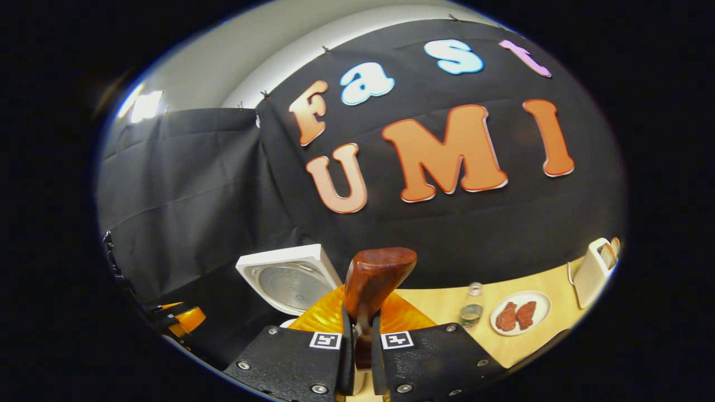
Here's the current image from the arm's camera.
Question: If you stretched a string from pixel (354,102) straight to the wooden spoon at (373,282), how long would it be?
A: 0.428 metres
B: 0.741 metres
Answer: B

Question: Any idea how far pixel (497,241) is from pixel (324,161)?
A: 0.818 metres
B: 0.515 metres
Answer: A

Question: For this image, is the wooden spoon at (373,282) less than 0.04 metres away from the camera?
A: No
B: Yes
Answer: A

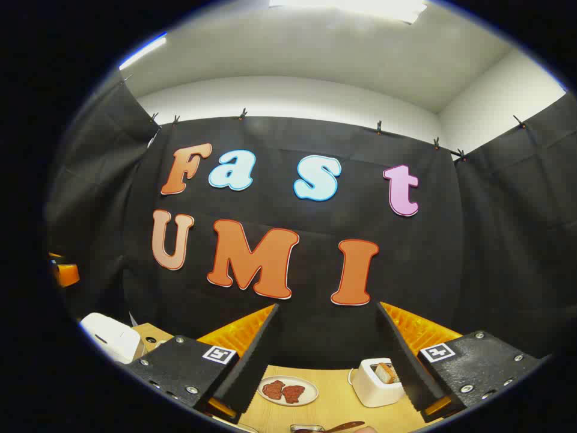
Question: If you stretched a string from pixel (249,132) straight to pixel (356,255), how long would it be?
A: 0.890 metres
B: 2.810 metres
C: 1.581 metres
D: 0.500 metres
Answer: A

Question: Any idea how far pixel (273,234) is from pixel (228,187)?
A: 0.328 metres
B: 0.592 metres
Answer: A

Question: For this image, is pixel (315,177) less than 0.44 metres away from the camera?
A: Yes
B: No
Answer: B

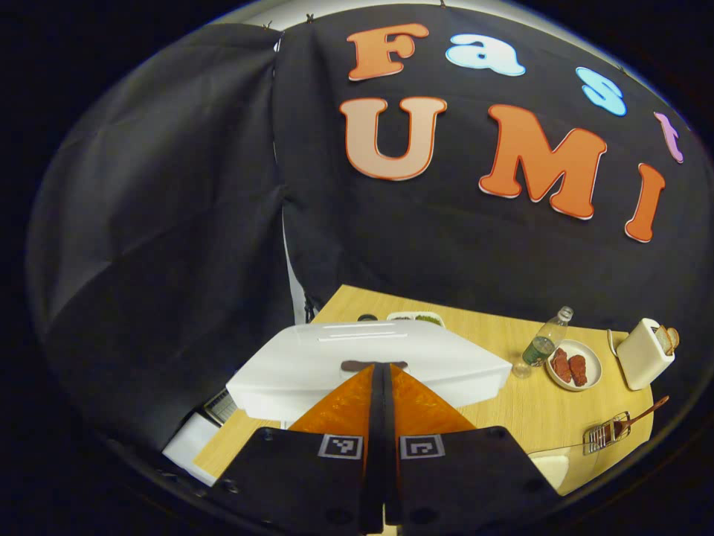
Question: If you stretched a string from the desk at (499,335) straight to the plastic bottle at (546,340), how long would it be?
A: 0.236 metres
B: 0.402 metres
Answer: A

Question: Any idea how far pixel (226,228) is from pixel (501,429)?
A: 0.828 metres
B: 0.436 metres
Answer: A

Question: For this image, is the desk at (499,335) less than 0.89 metres away from the camera?
A: No
B: Yes
Answer: B

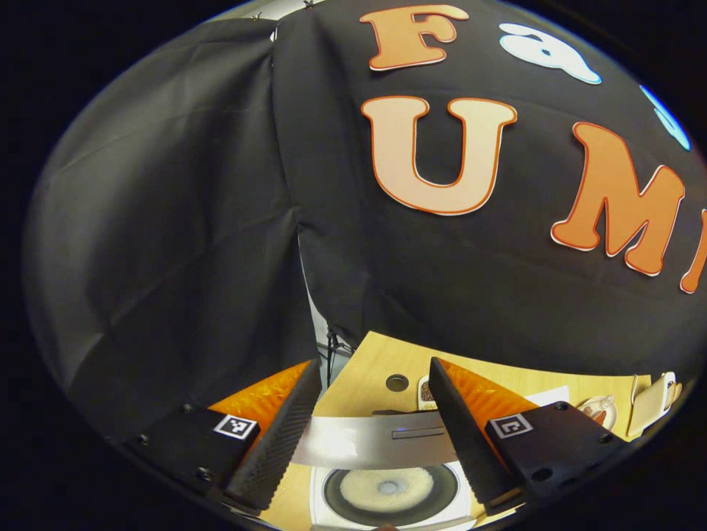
Question: If you stretched a string from pixel (311,248) straight to pixel (270,283), how long would it be?
A: 0.192 metres
B: 0.118 metres
C: 0.072 metres
Answer: A

Question: Any idea how far pixel (467,111) is from pixel (470,217)?
A: 0.556 metres
B: 0.119 metres
C: 0.258 metres
Answer: C

Question: For this image, is pixel (303,341) less than 0.6 metres away from the camera?
A: Yes
B: No
Answer: B

